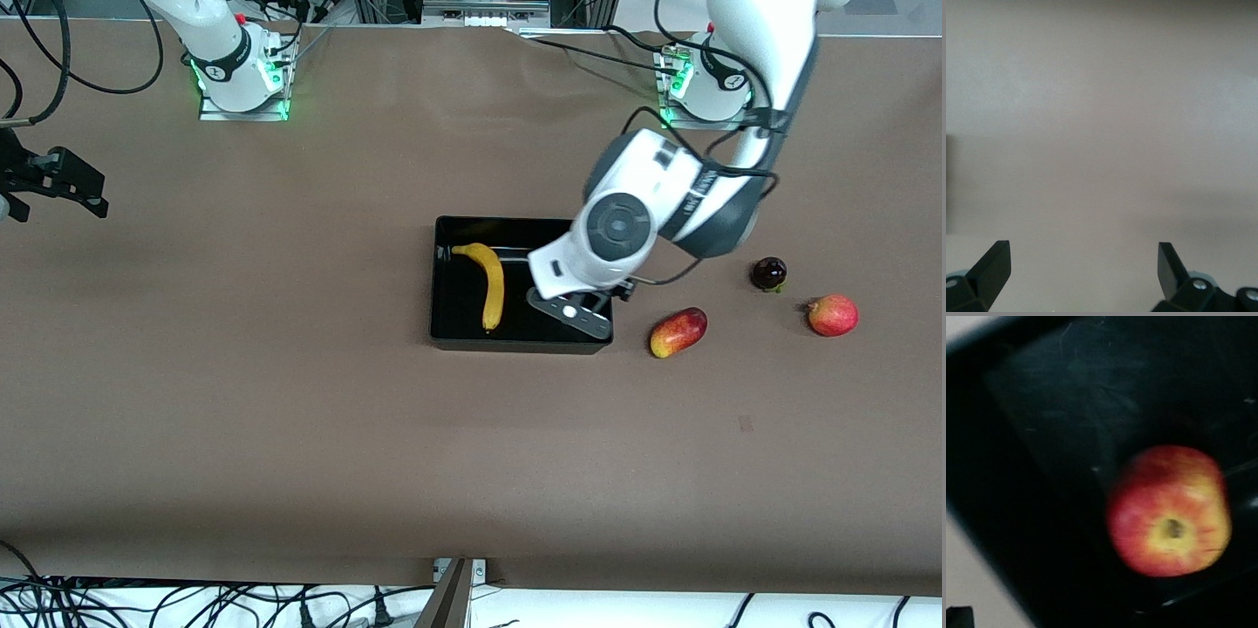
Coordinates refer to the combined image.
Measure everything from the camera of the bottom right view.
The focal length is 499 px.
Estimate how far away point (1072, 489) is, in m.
0.33
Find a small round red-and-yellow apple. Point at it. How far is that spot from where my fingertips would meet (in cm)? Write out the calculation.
Where the fingertips would meet: at (1124, 616), depth ≈ 16.4 cm
Small round red-and-yellow apple: at (1168, 510), depth ≈ 26.4 cm
Ahead = object depth − fingertip depth = 26.4 − 16.4 = 10.0 cm
Right of the fingertips ≈ 1.7 cm
Down from the fingertips ≈ -1.9 cm
Total distance = √(ahead² + right² + down²) = √(10.0² + 1.7² + (-1.9)²) = 10.3 cm
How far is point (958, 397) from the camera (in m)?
0.26
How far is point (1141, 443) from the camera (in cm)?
31.8
